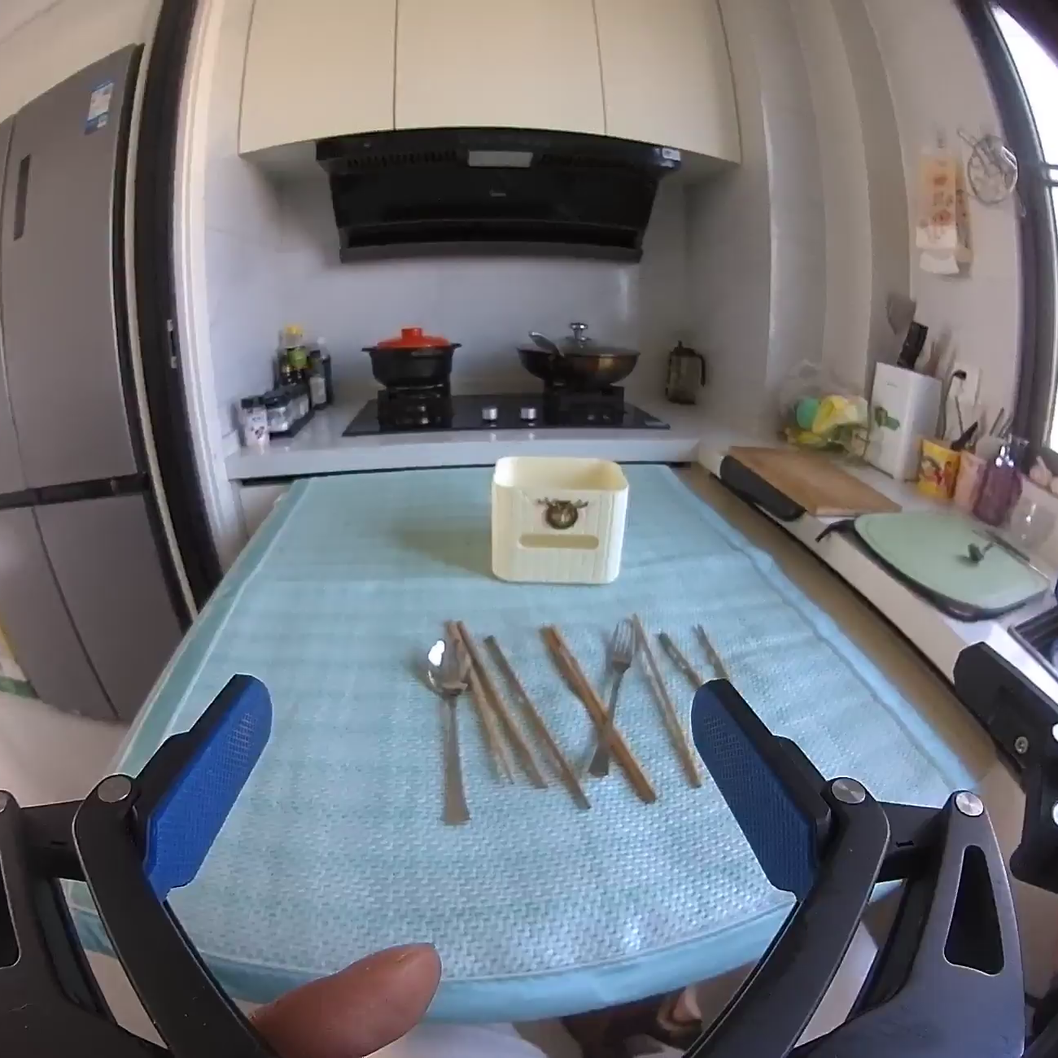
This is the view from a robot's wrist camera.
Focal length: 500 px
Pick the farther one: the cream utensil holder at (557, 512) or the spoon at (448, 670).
cream utensil holder
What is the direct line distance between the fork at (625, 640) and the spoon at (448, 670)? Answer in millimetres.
186
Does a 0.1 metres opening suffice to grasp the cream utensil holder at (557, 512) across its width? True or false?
False.
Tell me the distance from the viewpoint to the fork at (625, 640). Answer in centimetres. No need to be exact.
50
